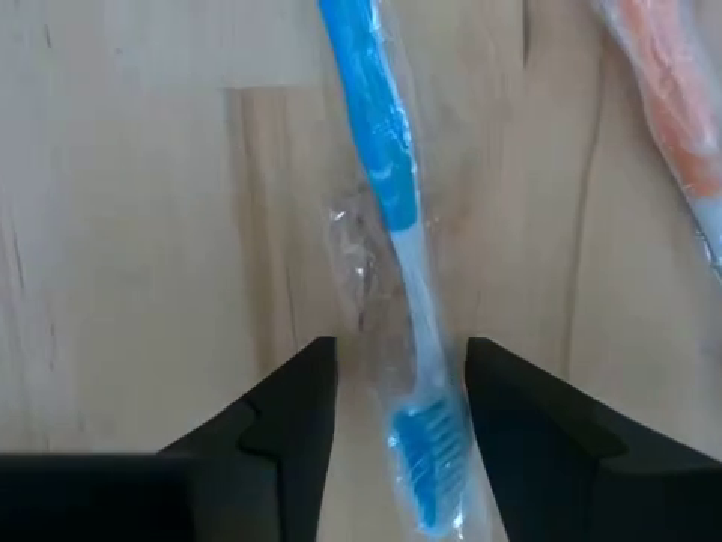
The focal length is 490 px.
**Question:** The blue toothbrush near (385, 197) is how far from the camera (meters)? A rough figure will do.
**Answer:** It's 0.11 meters away.

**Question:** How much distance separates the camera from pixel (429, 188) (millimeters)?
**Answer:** Close to 108 millimeters.

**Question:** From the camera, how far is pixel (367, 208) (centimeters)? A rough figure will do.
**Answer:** 11 centimeters.

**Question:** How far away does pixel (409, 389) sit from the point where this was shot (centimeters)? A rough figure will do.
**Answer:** 11 centimeters or so.

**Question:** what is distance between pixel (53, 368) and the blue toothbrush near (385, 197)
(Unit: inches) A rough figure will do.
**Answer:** Somewhere around 3 inches.

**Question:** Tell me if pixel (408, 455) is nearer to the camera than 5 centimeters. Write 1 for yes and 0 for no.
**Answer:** 0

